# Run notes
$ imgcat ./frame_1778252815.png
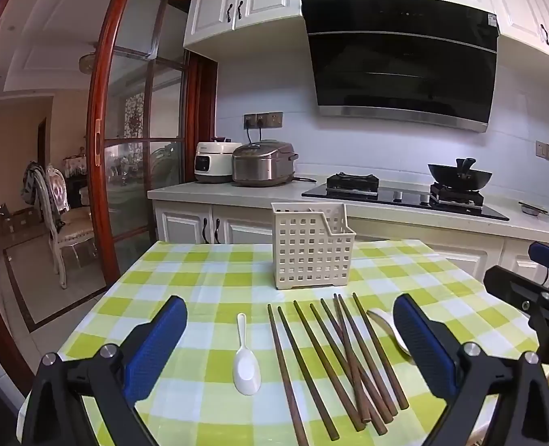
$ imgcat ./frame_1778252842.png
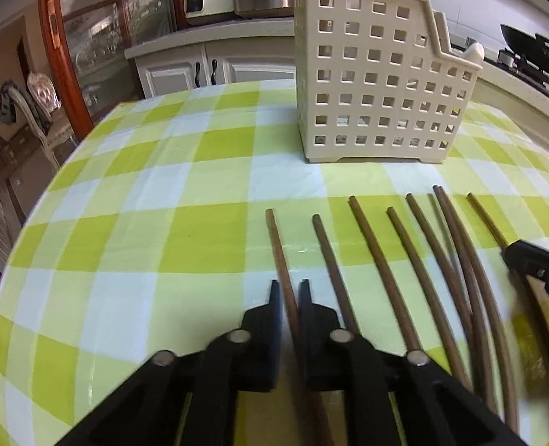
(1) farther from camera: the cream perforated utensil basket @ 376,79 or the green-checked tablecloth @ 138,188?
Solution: The green-checked tablecloth.
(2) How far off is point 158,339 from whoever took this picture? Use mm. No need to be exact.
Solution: 116mm.
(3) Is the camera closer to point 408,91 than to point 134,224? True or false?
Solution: True.
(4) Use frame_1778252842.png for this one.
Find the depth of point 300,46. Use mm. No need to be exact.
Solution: 150mm.
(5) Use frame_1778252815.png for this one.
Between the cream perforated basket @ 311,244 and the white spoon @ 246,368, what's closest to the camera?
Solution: The white spoon.
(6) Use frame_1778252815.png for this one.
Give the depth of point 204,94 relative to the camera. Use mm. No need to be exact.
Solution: 1482mm.
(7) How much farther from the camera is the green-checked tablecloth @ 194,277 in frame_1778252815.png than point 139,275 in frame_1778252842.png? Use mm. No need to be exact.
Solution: 349mm.
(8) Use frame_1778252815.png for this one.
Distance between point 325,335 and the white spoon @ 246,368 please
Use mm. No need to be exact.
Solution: 129mm.
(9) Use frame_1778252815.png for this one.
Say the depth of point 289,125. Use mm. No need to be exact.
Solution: 1366mm.
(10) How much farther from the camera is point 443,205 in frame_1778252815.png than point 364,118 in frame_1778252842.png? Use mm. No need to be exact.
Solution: 596mm.
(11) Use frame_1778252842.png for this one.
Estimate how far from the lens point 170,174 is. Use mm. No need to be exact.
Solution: 209mm.
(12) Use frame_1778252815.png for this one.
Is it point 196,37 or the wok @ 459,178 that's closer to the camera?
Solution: The wok @ 459,178.
